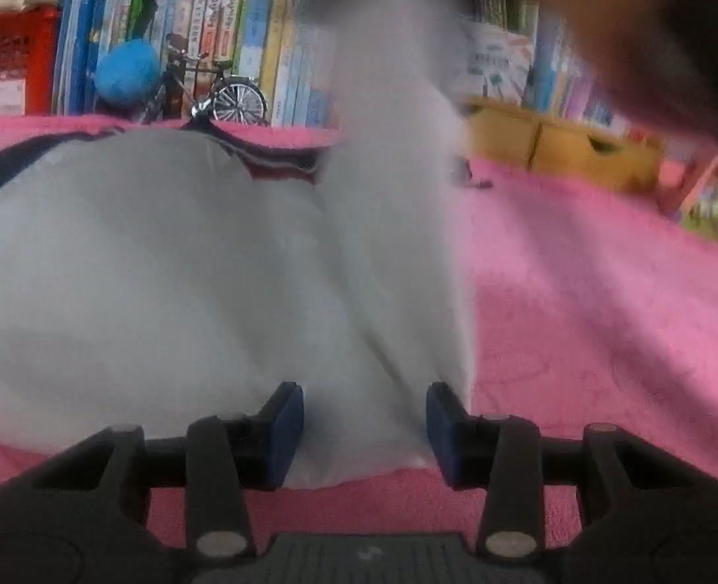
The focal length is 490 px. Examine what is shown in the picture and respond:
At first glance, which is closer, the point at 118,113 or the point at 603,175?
the point at 118,113

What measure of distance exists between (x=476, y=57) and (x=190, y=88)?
1.138 ft

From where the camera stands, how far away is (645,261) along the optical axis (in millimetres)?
413

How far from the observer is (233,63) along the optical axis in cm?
53.2

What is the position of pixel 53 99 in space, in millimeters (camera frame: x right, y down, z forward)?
(-351, -217, 453)

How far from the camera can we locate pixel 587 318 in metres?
0.28

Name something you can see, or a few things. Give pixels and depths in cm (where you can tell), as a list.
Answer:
- red-striped collar (286, 172)
- pink textured blanket (666, 329): 29.6 cm
- small model bicycle (211, 91): 52.1 cm

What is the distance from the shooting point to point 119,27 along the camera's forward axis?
1.462 feet

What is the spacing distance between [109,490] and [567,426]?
0.588ft

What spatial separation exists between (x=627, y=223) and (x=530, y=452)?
524 millimetres

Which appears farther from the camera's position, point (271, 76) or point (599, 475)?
point (271, 76)

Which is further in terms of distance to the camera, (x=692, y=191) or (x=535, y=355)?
(x=692, y=191)

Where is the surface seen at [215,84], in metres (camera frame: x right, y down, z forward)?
(-0.168, -0.240, 0.522)

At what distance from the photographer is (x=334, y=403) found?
0.501ft

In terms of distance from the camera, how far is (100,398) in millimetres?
141

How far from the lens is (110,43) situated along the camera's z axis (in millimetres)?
451

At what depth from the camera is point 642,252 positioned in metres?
0.44

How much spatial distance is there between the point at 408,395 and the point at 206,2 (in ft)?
1.74
